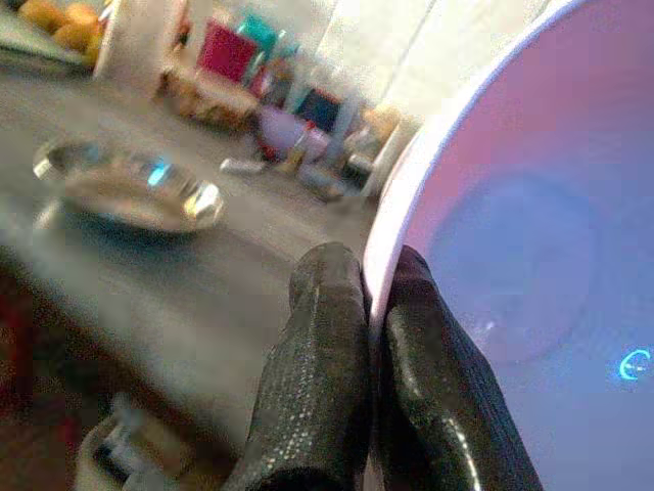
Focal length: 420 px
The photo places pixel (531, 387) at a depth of 5.5 inches.
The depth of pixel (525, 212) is 5.0 inches.
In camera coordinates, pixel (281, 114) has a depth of 30.5 inches.
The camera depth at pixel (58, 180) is 13.9 inches.
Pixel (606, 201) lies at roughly 5.0 inches from the camera.
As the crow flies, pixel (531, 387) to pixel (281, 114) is 28.1 inches.
